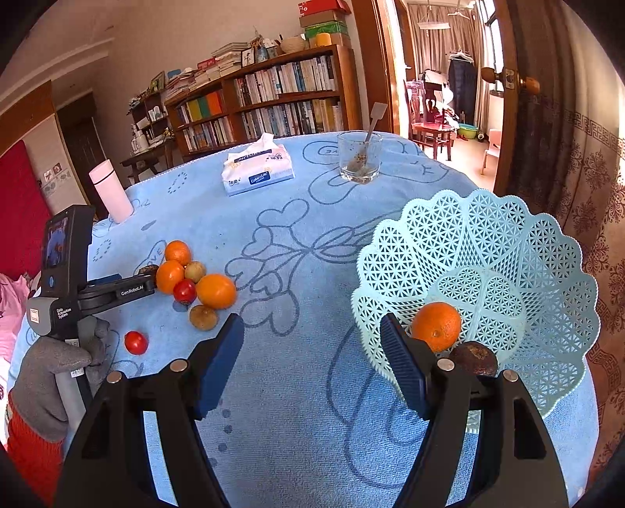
Depth to the dark fruit near (474, 359), please.
(A) 198 mm (B) 122 mm (C) 322 mm (D) 523 mm
=> (B) 122 mm
What is the Euclidean distance between pixel (175, 302) and the pale blue lattice basket near (508, 250)?
(A) 713 mm (B) 363 mm
=> (B) 363 mm
Say how far the dark fruit near (474, 359) is from pixel (248, 90).
(A) 1674 mm (B) 869 mm
=> (A) 1674 mm
Report the depth value at the pale blue lattice basket near (508, 250).
(A) 177 mm (B) 361 mm
=> (A) 177 mm
Compared with pixel (338, 381), is the lone red tomato near (136, 342) closer to the camera?
(A) No (B) Yes
=> (A) No
